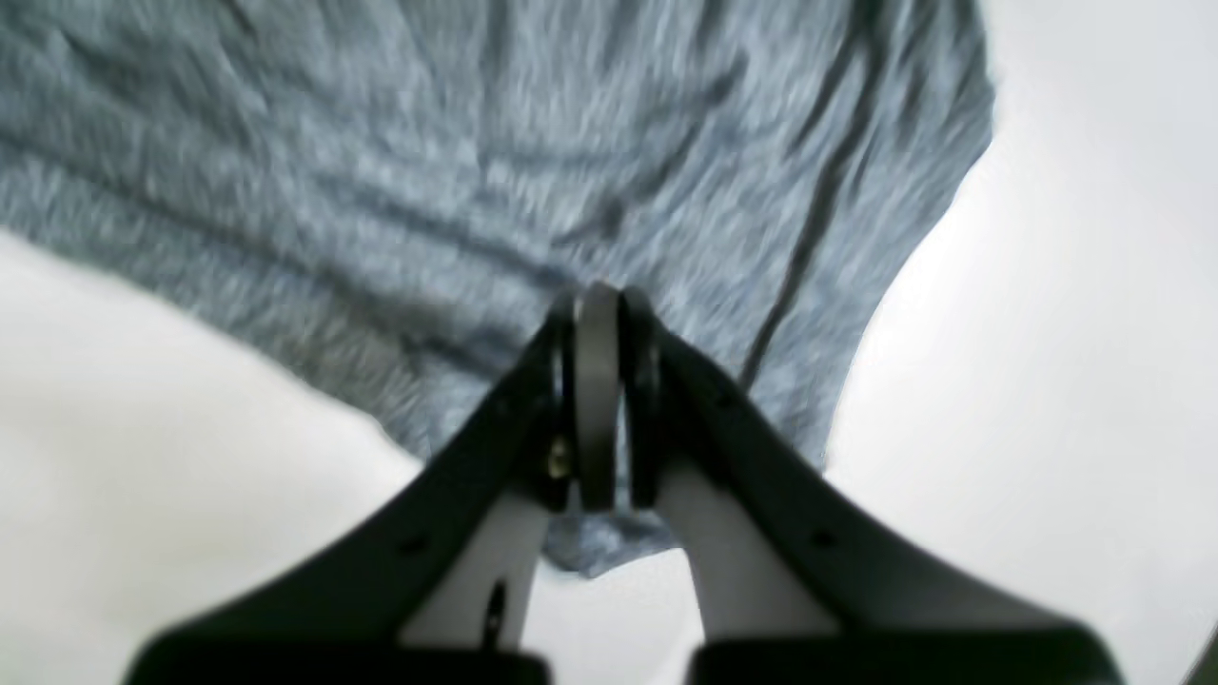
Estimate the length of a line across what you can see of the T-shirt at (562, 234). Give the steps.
Actual size ≈ 34.3 cm
Endpoints: (22, 234), (926, 234)
Size in pixels = 926 - 22 = 904 px
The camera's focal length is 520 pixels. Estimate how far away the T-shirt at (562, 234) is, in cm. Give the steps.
Depth = focal length × actual size / size in pixels = 520 × 34.3 / 904 = 19.7 cm
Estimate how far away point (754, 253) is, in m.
0.222
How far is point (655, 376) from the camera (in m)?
0.090
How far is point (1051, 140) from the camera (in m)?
0.234
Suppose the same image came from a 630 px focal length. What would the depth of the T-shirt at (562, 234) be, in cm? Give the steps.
Depth = focal length × actual size / size in pixels = 630 × 34.3 / 904 = 23.9 cm
